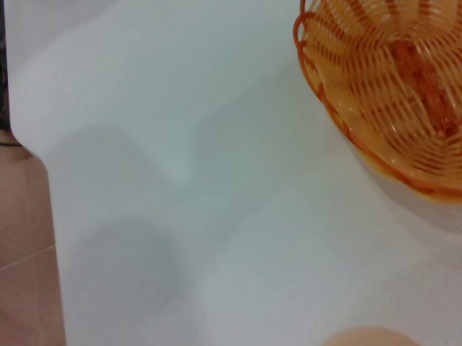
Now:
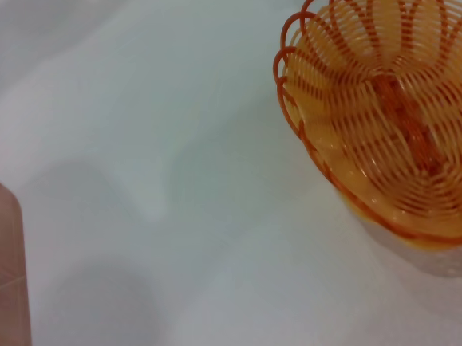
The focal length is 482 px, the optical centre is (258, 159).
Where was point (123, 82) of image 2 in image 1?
[142, 52]
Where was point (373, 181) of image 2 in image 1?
[391, 142]
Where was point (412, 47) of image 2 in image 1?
[429, 13]
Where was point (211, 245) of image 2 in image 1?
[233, 206]
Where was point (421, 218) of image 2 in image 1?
[437, 177]
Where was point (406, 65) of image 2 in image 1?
[423, 31]
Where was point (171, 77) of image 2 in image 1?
[190, 47]
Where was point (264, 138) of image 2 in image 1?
[282, 104]
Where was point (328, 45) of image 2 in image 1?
[346, 11]
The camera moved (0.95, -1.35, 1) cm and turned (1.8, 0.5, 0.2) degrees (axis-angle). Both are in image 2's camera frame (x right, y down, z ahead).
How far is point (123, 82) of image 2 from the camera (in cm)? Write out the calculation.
Match in image 1: (142, 52)
Lens distortion: small
With the camera's turn undone = (142, 52) rotated by (-1.8, -0.5, -0.2) degrees = (138, 68)
Disparity in x = 138 - 123 = 15 px
Pixels from centre = 138 - 258 = -120 px
Depth = (focal length * move right - pixels from centre * move ahead) / disparity = (482 * 0.95 - (-120) * 1) / 15 = (457.9 - (-120)) / 15 = 577.9 / 15 = 38.5 cm
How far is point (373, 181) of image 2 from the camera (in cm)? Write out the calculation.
Match in image 1: (391, 142)
Lens distortion: small
With the camera's turn undone = (391, 142) rotated by (-1.8, -0.5, -0.2) degrees = (386, 157)
Disparity in y = 157 - 181 = -24 px
Pixels from centre = 157 - 159 = -2 px
Depth = (focal length * move down - pixels from centre * move ahead) / disparity = (482 * (-1.35) - (-2) * 1) / (-24) = (-650.7 - (-2)) / (-24) = -648.7 / (-24) = 27.0 cm
